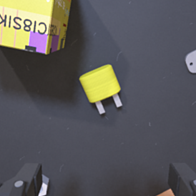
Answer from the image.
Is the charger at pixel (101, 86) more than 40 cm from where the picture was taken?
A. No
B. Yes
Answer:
A
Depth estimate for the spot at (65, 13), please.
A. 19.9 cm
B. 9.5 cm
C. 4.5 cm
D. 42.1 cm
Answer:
A
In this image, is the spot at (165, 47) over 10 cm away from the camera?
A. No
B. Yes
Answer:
B
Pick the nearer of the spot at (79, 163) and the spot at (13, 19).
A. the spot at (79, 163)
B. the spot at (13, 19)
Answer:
B
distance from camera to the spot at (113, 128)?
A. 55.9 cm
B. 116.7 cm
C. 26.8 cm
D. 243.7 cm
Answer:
C
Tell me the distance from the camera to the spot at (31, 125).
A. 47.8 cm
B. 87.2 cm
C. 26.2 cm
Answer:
C
